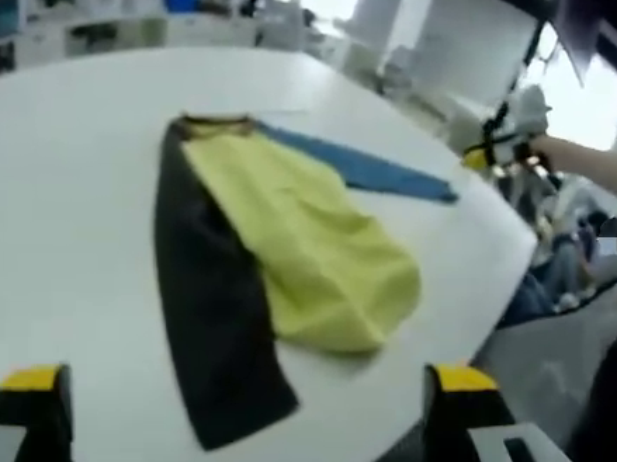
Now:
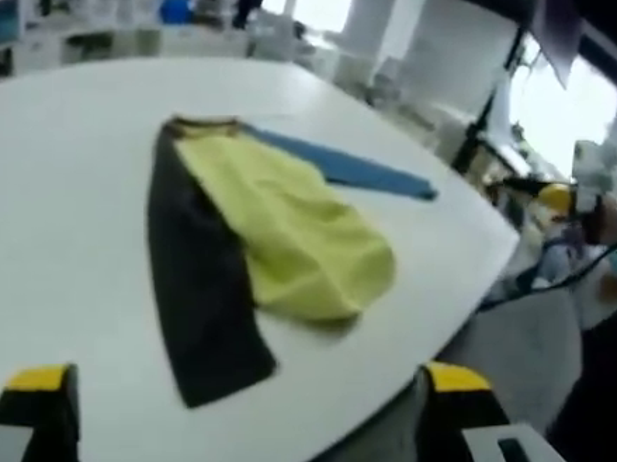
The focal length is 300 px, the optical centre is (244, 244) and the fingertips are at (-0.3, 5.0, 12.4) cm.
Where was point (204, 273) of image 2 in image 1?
[218, 298]
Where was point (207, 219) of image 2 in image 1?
[220, 236]
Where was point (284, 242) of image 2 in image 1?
[305, 262]
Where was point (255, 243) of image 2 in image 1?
[273, 263]
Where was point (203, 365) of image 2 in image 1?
[218, 403]
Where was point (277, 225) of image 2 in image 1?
[297, 243]
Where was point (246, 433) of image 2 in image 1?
out of view
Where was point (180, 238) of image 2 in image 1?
[190, 256]
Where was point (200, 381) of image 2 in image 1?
[216, 420]
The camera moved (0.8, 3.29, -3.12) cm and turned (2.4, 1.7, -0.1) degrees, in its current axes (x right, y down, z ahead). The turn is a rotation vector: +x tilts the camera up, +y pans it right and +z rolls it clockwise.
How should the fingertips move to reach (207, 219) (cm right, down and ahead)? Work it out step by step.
Same point in image 1: (220, 236)
Lens distortion: small
Corrected for the turn = (220, 236) rotated by (-2.4, -1.7, 0.1) degrees = (211, 249)
Parallax in y = 249 - 219 = 30 px
Pixels from centre = 249 - 244 = 5 px
Depth = (focal length × move down - pixels from centre × move ahead) / parallax = (300 × 3.29 - 5 × (-3.12)) / 30 = (987 - (-15.6)) / 30 = 1002.6 / 30 = 33.4 cm
Right of the camera = (x - centre x) × depth / focal length = (207 - 244) × 33.4 / 300 = -4.1 cm
Down from the camera = (y - centre y) × depth / focal length = (219 - 244) × 33.4 / 300 = -2.8 cm
Offset = (right, down, depth) - fingertips = (-4.1, -2.8, 33.4) - (-0.3, 5.0, 12.4) = (-3.8, -7.8, 21.0) cm
Would closing now pinch that exact spot? no
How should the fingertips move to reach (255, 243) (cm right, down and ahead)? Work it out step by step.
Same point in image 1: (273, 263)
Lens distortion: small
Corrected for the turn = (273, 263) rotated by (-2.4, -1.7, 0.1) degrees = (264, 276)
Parallax in y = 276 - 243 = 33 px
Pixels from centre = 276 - 244 = 32 px
Depth = (focal length × move down - pixels from centre × move ahead) / parallax = (300 × 3.29 - 32 × (-3.12)) / 33 = (987 - (-99.84)) / 33 = 1086.84 / 33 = 32.9 cm
Right of the camera = (x - centre x) × depth / focal length = (255 - 244) × 32.9 / 300 = 1.2 cm
Down from the camera = (y - centre y) × depth / focal length = (243 - 244) × 32.9 / 300 = -0.1 cm
Offset = (right, down, depth) - fingertips = (1.2, -0.1, 32.9) - (-0.3, 5.0, 12.4) = (1.5, -5.1, 20.5) cm
Would closing now pinch that exact spot? no
